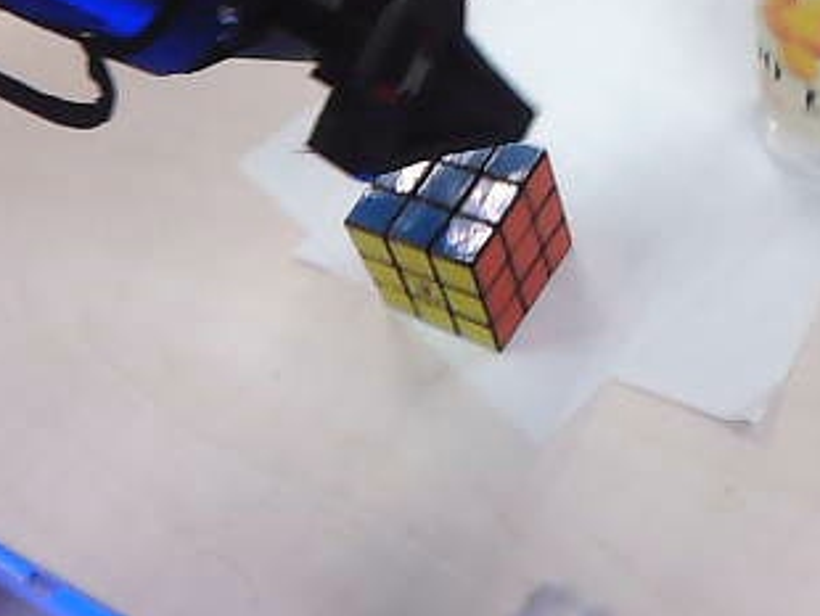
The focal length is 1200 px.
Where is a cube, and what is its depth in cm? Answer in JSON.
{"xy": [461, 236], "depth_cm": 42.6}
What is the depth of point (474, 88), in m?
0.340
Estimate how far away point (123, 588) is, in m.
0.429
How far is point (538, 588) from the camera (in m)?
0.402
